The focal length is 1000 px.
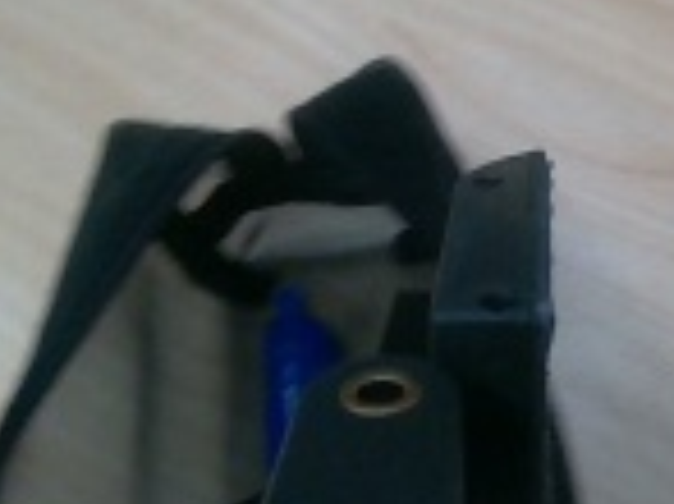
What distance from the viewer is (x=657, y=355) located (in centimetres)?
21.8

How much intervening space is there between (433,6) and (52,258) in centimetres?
12.4

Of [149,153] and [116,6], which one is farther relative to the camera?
[116,6]

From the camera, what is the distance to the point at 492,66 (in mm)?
273

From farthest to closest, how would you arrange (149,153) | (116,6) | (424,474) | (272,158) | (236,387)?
(116,6), (236,387), (272,158), (149,153), (424,474)

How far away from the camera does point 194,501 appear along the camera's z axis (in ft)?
0.744

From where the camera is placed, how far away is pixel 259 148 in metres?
0.211

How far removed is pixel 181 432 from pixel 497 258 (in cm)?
16.5

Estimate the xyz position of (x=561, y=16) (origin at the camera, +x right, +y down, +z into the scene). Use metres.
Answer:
(0.064, -0.068, 0.277)

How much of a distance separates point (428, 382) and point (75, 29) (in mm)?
266

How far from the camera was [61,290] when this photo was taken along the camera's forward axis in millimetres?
180

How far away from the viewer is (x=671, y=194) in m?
0.239

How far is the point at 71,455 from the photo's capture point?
0.241 m

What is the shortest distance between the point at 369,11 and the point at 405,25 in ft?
0.043

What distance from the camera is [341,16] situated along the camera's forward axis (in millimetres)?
295

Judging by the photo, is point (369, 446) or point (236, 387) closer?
point (369, 446)

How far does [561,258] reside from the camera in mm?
236

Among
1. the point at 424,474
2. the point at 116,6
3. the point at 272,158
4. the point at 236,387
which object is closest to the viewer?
the point at 424,474

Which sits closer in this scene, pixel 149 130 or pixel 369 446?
pixel 369 446

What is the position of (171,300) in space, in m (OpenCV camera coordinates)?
(-0.038, 0.011, 0.254)

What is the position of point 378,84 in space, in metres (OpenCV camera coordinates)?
(0.009, -0.033, 0.197)

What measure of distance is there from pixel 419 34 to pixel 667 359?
0.398 feet
